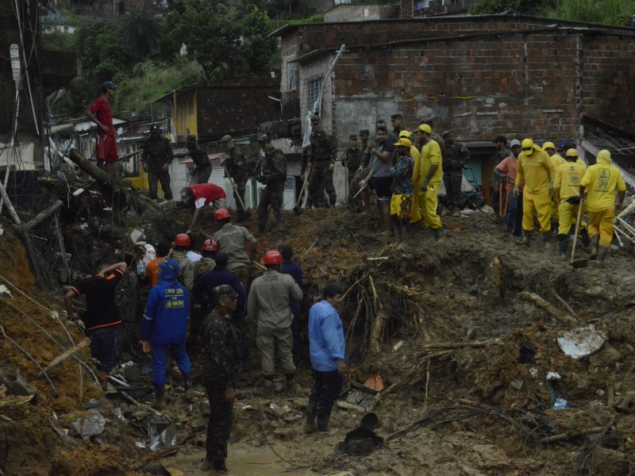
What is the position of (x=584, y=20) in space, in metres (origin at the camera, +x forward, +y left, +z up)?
(34.69, -11.00, 8.98)

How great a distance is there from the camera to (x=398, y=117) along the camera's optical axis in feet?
45.5

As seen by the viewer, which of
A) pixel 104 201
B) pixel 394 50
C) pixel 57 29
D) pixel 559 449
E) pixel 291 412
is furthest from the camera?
pixel 57 29

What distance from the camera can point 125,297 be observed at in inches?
482

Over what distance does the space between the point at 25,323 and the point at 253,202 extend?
19304 mm

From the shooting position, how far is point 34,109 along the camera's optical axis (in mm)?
12055

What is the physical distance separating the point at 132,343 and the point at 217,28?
3429 cm

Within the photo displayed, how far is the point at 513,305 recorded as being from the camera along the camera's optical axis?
12.1 meters

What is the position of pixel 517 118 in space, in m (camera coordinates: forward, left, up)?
(22.39, -5.31, 3.18)

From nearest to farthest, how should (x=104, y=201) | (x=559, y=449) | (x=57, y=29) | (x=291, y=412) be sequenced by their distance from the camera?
(x=559, y=449) → (x=291, y=412) → (x=104, y=201) → (x=57, y=29)

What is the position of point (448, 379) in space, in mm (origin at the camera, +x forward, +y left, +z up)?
(10664, -1664, -1794)

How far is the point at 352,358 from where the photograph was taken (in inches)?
483

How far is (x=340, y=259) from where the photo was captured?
1329 centimetres

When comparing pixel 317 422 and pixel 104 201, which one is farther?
pixel 104 201

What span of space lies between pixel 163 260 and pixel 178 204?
4.37 metres

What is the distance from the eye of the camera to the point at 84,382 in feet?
27.5

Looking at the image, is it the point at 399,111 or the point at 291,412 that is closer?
the point at 291,412

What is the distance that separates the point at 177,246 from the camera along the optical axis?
12.1m

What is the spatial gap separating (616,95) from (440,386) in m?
15.4

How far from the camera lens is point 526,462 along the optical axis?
8.59 metres

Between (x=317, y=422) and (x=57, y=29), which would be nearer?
(x=317, y=422)

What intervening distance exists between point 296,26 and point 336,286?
60.9 feet

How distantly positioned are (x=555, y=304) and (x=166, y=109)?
112 feet
